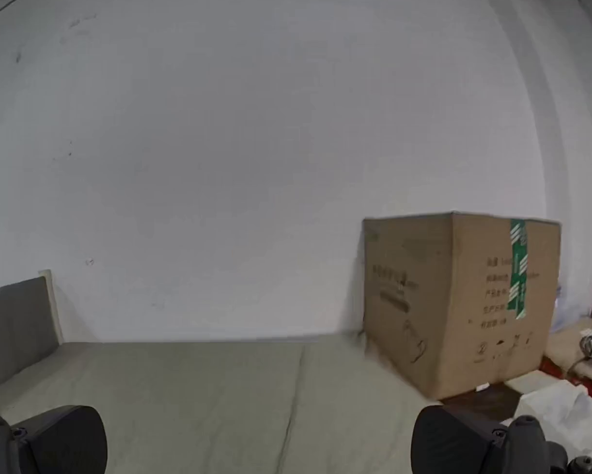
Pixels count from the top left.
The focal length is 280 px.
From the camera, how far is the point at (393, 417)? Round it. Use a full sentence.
Measured from the camera, the point at (393, 417) is 56 centimetres away.
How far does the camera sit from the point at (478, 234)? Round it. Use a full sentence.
The point at (478, 234) lies at roughly 61 centimetres from the camera.
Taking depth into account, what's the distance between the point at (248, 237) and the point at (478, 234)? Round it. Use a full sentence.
The vector from the point at (248, 237) to the point at (478, 234) has a length of 84 centimetres.
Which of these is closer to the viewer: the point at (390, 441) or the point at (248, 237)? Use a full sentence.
Weighing the point at (390, 441) against the point at (248, 237) for camera distance, the nearer is the point at (390, 441).
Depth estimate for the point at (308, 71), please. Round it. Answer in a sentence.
The camera's distance to the point at (308, 71) comes out to 115 centimetres.
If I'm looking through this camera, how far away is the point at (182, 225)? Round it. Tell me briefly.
The point at (182, 225) sits 109 centimetres from the camera.
